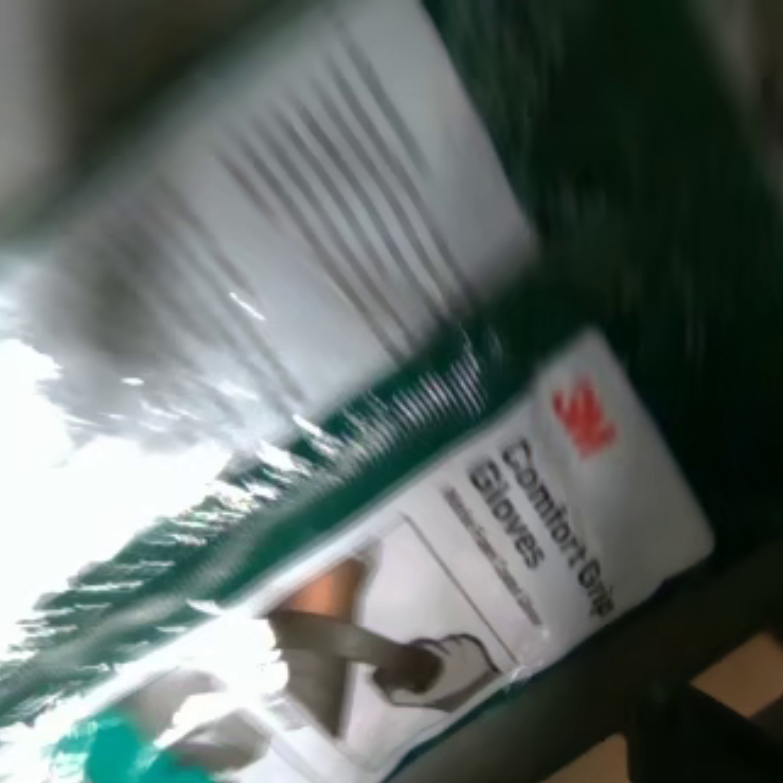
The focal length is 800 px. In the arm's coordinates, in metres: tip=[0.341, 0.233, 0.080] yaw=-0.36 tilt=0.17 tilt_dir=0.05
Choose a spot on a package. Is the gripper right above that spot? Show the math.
Package: at (301, 428)
Spot straight below the gripper: (249, 513)
Gap right in the image ≈ 0.010 m
Gap up in the image ≈ 0.017 m
Image right, in the arm's axes = (cos(yaw), sin(yaw)) = (cos(-0.36), sin(-0.36)) = (0.936, -0.352)
Image up, in the arm's axes = (-sin(yaw), cos(yaw)) = (0.352, 0.936)
Move = gap right * image right + gap up * image up = 0.010 * (0.936, -0.352) + 0.017 * (0.352, 0.936) = (0.015, 0.012) m
New position = tip + move = (0.341, 0.233) + (0.015, 0.012) = (0.356, 0.245) m
Length of the move = sqrt(0.015^2 + 0.012^2) = 0.019 m
Lined up (within 0.02 m)? 0.019 < 0.02, so yes
